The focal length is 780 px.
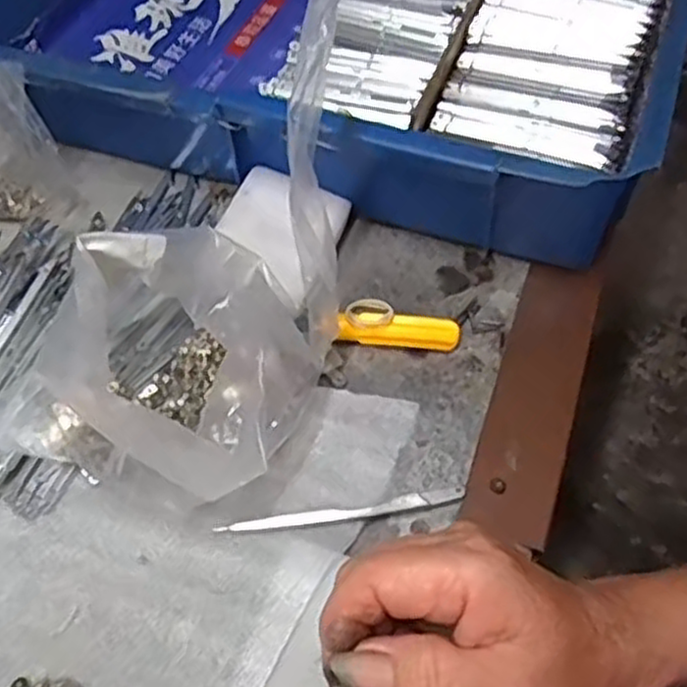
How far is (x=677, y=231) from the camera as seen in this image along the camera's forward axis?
123.8 centimetres

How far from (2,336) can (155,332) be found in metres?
0.07

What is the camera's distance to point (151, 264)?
0.34 meters

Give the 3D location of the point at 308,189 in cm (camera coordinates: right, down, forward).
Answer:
(-1.5, -6.5, 32.6)

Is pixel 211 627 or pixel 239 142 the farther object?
pixel 239 142

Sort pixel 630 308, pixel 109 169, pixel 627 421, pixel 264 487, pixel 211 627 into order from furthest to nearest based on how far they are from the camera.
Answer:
pixel 630 308 → pixel 627 421 → pixel 109 169 → pixel 264 487 → pixel 211 627

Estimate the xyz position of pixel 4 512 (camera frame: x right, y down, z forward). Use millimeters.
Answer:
(-151, 75, 351)

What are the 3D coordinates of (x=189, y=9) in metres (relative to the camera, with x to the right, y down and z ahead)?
(-0.114, -0.247, 0.565)

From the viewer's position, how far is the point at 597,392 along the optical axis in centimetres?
109.4

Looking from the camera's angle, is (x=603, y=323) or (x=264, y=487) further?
(x=603, y=323)

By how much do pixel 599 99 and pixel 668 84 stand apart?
3.4cm

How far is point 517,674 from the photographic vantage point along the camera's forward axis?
24.7cm

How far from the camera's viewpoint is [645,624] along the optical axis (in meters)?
0.28

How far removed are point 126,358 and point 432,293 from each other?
16.2 centimetres

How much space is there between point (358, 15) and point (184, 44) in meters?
0.14

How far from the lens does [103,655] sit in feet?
1.04

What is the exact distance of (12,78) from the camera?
16.02 inches

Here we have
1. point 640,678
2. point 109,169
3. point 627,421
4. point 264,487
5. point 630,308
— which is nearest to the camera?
point 640,678

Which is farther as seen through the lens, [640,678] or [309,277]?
[309,277]

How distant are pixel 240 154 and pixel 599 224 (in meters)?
0.20

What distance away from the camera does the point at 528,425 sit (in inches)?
14.64

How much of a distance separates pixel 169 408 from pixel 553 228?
21.4 cm

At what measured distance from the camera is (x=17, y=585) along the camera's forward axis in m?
0.34
